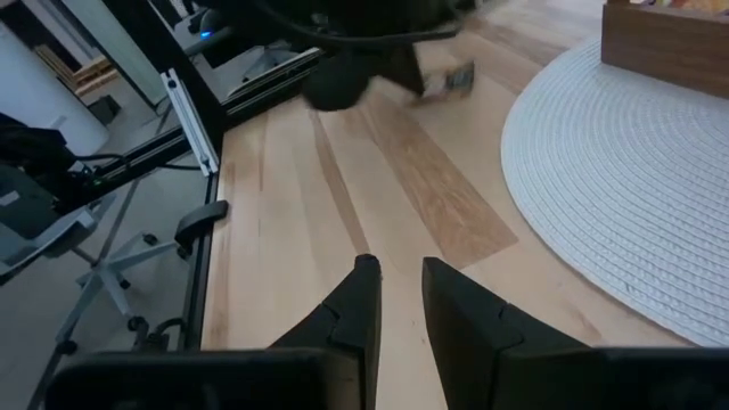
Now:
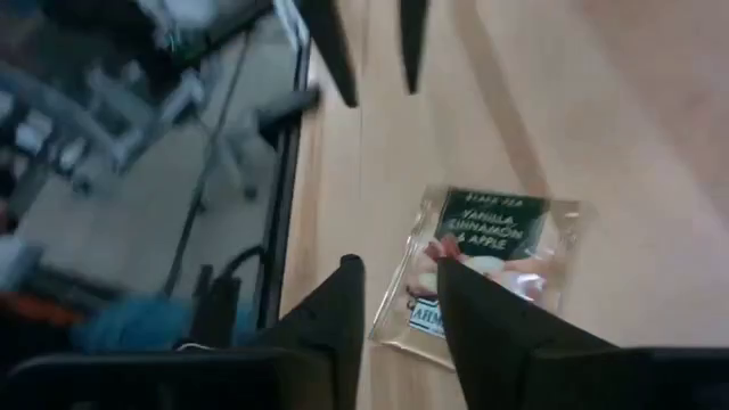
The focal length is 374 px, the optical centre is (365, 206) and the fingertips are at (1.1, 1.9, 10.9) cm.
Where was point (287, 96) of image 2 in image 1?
[202, 207]
